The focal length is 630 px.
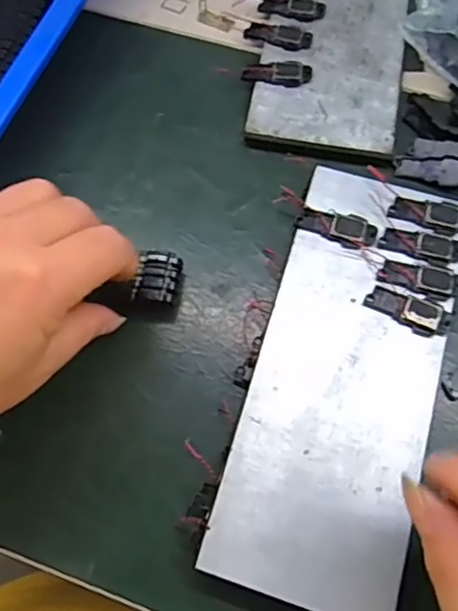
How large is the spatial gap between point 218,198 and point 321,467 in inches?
5.82

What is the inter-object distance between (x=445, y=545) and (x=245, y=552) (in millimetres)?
87

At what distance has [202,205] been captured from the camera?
336 mm

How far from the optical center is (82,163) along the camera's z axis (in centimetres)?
34.5

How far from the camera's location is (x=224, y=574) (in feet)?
0.85

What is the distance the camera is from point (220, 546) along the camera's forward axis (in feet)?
0.87

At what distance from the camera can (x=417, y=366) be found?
29.0 cm

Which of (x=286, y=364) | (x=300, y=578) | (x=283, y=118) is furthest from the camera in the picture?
(x=283, y=118)

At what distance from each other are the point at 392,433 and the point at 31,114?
25.8 cm

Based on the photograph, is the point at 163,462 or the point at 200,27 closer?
the point at 163,462

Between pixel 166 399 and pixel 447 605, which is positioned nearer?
pixel 447 605

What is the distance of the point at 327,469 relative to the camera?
27.4 centimetres

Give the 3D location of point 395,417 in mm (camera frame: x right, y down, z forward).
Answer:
(73, 49, 282)

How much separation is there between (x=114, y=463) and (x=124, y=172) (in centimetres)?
15.5

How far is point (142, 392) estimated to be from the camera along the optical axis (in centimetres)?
30.0

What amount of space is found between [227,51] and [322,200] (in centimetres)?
11.8

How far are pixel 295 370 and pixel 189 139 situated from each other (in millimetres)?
146

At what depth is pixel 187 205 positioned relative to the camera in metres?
0.34

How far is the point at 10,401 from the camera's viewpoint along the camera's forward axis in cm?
23.6

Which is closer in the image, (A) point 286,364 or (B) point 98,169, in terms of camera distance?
(A) point 286,364

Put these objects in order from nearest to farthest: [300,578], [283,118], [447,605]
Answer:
[447,605] < [300,578] < [283,118]

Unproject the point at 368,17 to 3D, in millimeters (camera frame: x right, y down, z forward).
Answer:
(83, -172, 370)

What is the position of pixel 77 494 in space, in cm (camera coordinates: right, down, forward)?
(-6.8, 8.4, 28.5)
